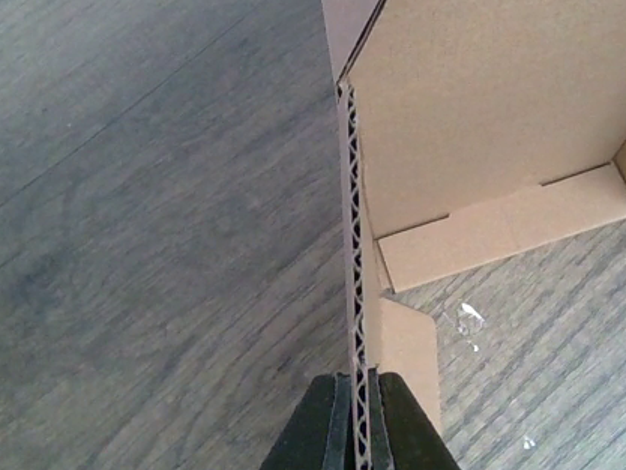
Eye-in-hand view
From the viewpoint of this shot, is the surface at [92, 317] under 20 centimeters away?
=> no
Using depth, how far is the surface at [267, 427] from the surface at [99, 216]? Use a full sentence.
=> The distance separating the surface at [267, 427] and the surface at [99, 216] is roughly 14.6 centimeters.
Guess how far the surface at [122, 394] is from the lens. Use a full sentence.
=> The distance from the camera to the surface at [122, 394] is 30.0 centimeters.
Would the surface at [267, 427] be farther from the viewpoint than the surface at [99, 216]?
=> no
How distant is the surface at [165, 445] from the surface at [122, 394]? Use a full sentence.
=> A straight line from the surface at [122, 394] to the surface at [165, 445] would be 3.4 centimeters long.
